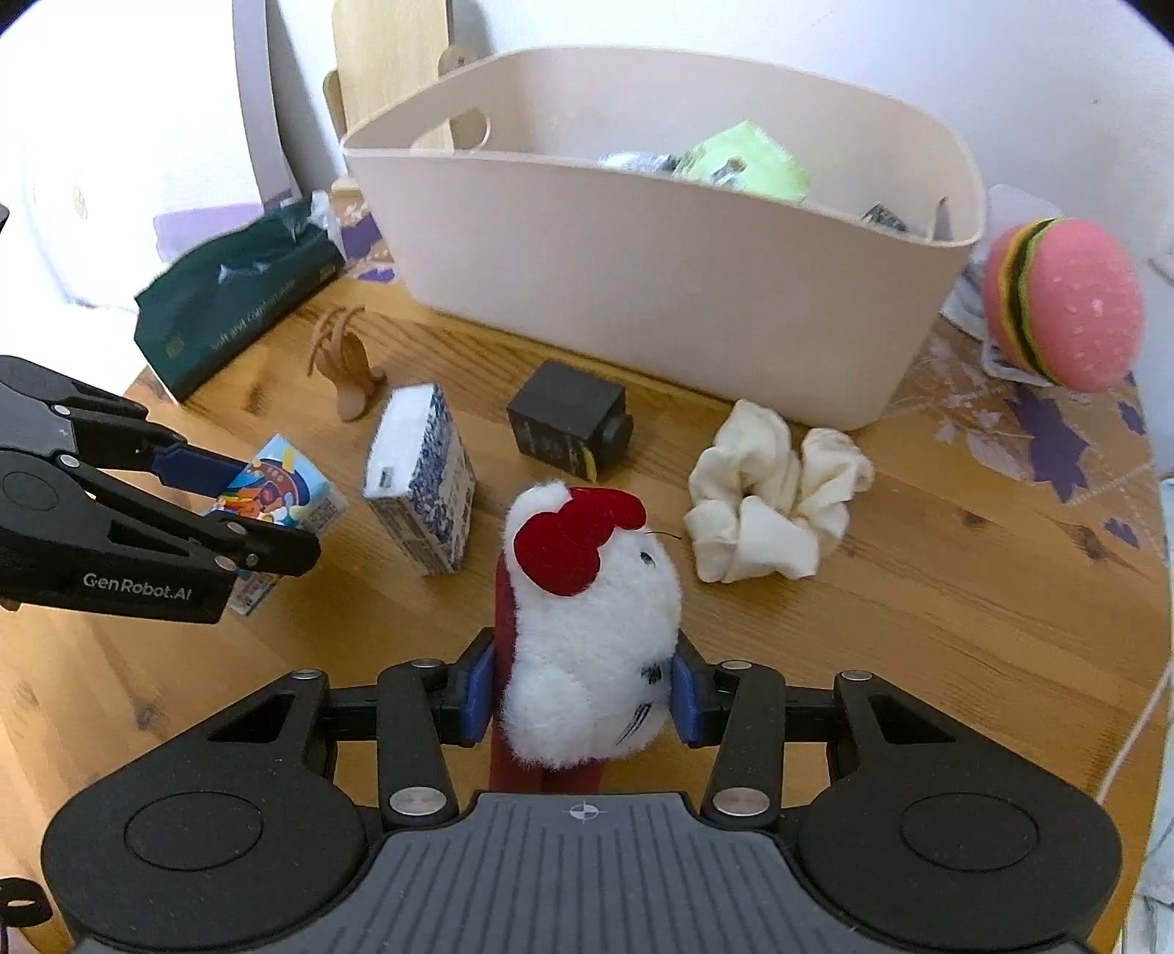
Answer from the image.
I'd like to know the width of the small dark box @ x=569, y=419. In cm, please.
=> 4.7
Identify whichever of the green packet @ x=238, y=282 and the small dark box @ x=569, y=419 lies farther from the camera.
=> green packet
